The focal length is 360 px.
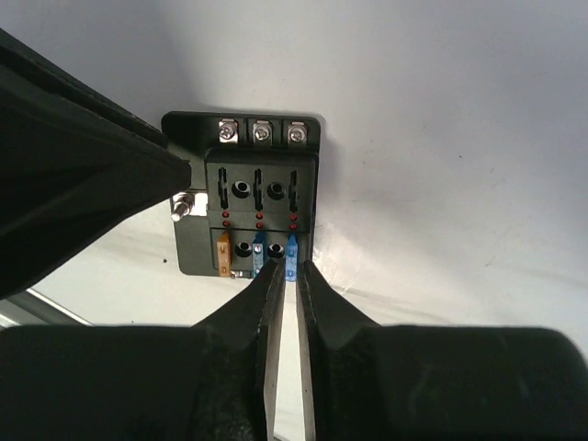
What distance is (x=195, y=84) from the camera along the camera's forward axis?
0.503ft

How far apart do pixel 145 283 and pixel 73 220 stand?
96mm

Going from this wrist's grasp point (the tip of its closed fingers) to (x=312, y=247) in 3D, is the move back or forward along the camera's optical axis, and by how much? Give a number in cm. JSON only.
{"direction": "forward", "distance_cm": 3.4}

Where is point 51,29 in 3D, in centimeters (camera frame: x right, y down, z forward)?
(-10.2, -8.0, 14.9)

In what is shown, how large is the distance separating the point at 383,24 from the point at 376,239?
94mm

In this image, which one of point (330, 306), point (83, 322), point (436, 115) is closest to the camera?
point (330, 306)

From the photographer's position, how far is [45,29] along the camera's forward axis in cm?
14.9

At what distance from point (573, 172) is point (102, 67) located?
20.9 cm

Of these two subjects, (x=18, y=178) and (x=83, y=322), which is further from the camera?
(x=83, y=322)

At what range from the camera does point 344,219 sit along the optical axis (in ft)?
0.574

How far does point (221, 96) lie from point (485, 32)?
0.107m

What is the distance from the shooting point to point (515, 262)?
0.177 metres

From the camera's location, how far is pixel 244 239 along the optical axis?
6.44 inches

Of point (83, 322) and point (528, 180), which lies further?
point (83, 322)

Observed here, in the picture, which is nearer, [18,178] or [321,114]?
[18,178]

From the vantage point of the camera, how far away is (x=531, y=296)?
184 mm

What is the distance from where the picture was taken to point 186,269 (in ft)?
0.631

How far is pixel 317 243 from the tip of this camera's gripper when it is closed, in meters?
0.038

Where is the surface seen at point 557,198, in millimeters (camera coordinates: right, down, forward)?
(118, -11, 161)

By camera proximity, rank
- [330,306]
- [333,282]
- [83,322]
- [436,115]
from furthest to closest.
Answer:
[83,322], [333,282], [436,115], [330,306]

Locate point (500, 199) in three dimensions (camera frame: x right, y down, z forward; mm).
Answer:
(93, -11, 164)

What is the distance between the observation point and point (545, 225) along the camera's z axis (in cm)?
16.7

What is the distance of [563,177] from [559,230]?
0.086 ft

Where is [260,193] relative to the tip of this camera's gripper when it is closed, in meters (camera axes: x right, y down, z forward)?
(-0.010, -0.031, 0.005)

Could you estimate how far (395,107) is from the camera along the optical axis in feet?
0.493

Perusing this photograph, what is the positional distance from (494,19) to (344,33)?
0.056m

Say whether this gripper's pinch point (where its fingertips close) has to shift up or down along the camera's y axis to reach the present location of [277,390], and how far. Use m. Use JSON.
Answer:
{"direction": "down", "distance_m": 0.092}
